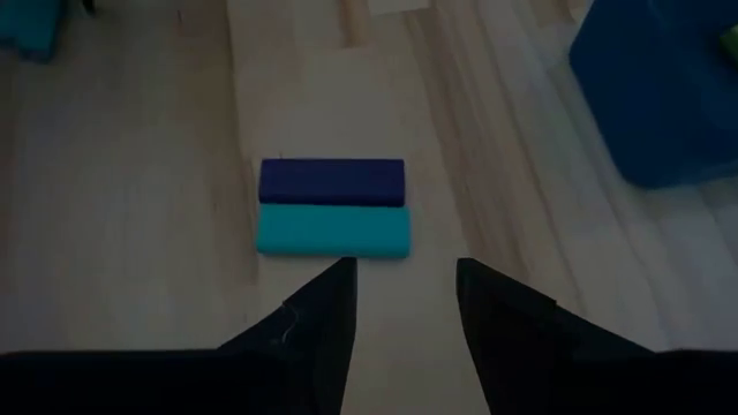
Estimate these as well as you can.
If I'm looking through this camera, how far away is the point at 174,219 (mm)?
200
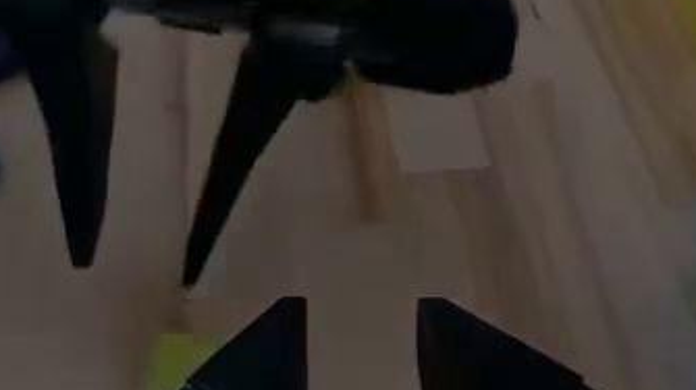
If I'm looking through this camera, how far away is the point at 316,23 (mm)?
186
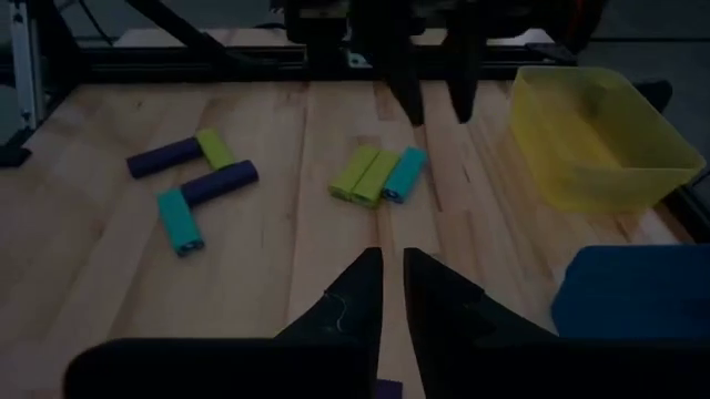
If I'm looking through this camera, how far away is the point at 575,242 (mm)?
342
